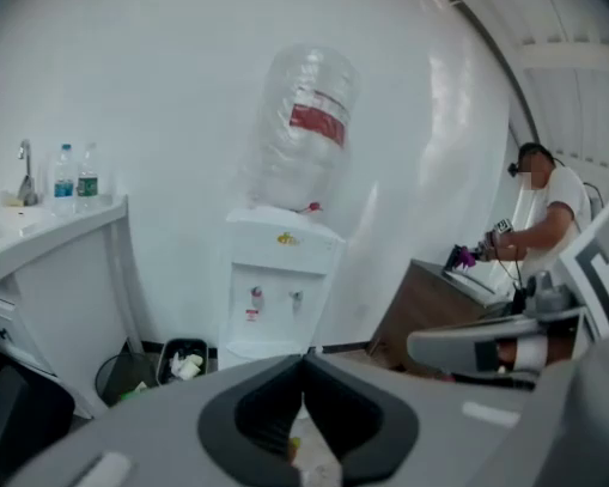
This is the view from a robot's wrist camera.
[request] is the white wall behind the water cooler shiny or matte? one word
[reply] shiny
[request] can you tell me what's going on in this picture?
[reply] a gripper is in front of a white water cooler with a big plastic jug on top, with a counter holding two bottles on the left and a person in a white t-shirt working on the right.
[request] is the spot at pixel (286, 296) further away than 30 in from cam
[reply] no
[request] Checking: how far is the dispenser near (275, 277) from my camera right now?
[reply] 17.6 in
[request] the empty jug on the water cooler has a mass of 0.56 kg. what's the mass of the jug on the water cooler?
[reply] 0.56 kg
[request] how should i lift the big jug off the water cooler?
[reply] upright, with two hands
